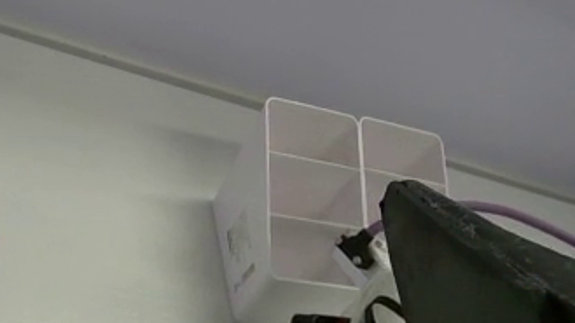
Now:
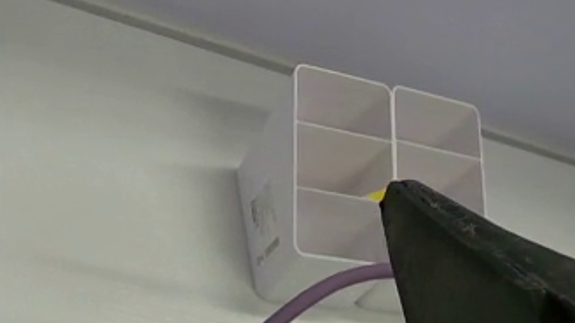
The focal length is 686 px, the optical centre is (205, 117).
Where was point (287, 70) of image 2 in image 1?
[257, 105]
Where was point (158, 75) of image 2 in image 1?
[134, 112]
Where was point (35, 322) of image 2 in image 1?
out of view
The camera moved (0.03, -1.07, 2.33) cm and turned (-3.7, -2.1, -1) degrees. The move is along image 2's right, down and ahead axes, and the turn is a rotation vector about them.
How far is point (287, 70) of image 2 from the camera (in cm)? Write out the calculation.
In image 1: (257, 105)
Lens distortion: small
With the camera's turn undone = (257, 105) rotated by (3.7, 2.1, 1) degrees = (283, 62)
Parallax in y = 62 - 70 = -8 px, too small to triangulate
Depth by eye ≈ 81.3 cm
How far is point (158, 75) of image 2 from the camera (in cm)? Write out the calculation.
In image 1: (134, 112)
Lens distortion: small
With the camera's turn undone = (134, 112) rotated by (3.7, 2.1, 1) degrees = (160, 67)
Parallax in y = 67 - 75 = -8 px, too small to triangulate
Depth by eye ≈ 70.4 cm
